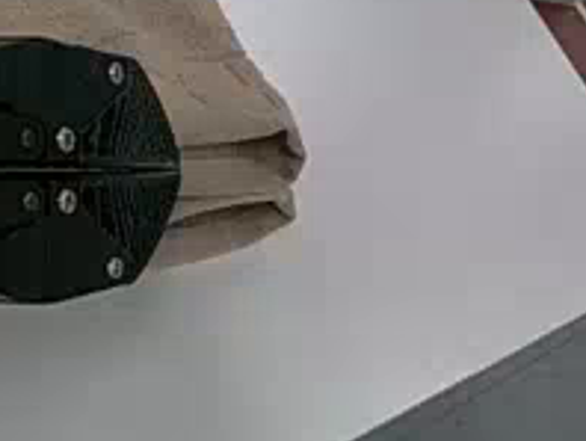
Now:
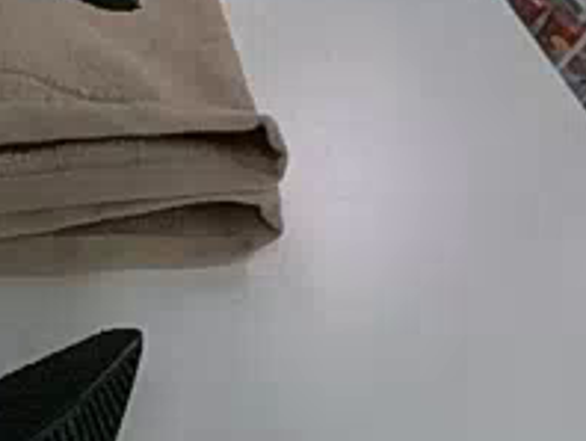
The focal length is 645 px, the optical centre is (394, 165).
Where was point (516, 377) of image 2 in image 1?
[343, 34]
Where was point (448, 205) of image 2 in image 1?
out of view
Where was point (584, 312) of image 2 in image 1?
[414, 9]
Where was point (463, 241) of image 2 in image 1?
out of view
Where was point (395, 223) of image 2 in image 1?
out of view
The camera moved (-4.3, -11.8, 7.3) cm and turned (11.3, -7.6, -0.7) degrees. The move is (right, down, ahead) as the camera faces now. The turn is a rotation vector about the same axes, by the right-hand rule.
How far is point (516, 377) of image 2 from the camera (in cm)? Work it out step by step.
In image 1: (343, 34)
Lens distortion: small
Without the rotation = (343, 34) rotated by (-11.3, 7.6, 0.7) degrees = (430, 163)
Shift in y = 163 - 377 = -214 px
Pixels from centre = 163 - 165 = -2 px
Depth = (focal length · move down - pixels from centre · move ahead) / shift = (645 · (-11.8) - (-2) · 7.3) / (-214) = (-7611 - (-14.6)) / (-214) = -7596.4 / (-214) = 35.5 cm
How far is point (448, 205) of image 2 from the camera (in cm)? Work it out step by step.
In image 1: out of view, so can't triangulate
Depth by eye ≈ 42.4 cm
